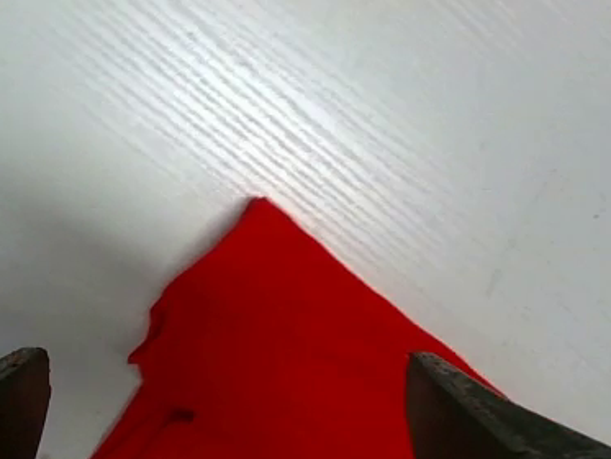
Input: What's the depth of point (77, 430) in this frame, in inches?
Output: 10.1
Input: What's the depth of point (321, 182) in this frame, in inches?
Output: 10.8
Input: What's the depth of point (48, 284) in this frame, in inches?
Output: 9.7
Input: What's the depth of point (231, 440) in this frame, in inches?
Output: 10.6
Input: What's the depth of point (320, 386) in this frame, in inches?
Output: 11.1
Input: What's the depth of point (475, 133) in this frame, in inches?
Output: 11.5
